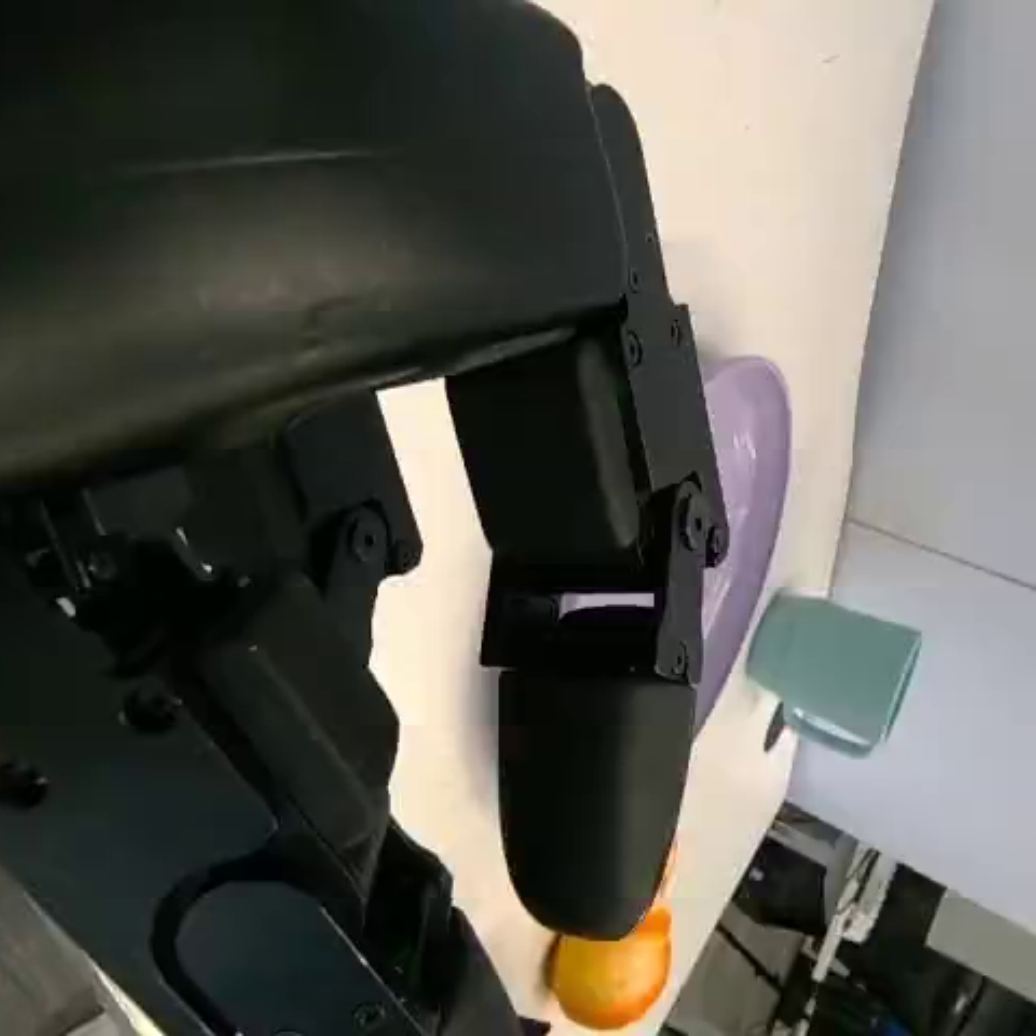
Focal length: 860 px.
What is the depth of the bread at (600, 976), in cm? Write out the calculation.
Physical size ≈ 6.1 cm
Endpoints: (553, 996), (670, 948)
Apparent size = √((670 − 553)² + (996 − 948)²) = 126 px
Distance from the camera = focal length × physical size / apparent size = 860 × 6.1 / 126 = 41.6 cm
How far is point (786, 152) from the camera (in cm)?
35.4
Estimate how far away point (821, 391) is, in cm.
51.4
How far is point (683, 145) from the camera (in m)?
0.279
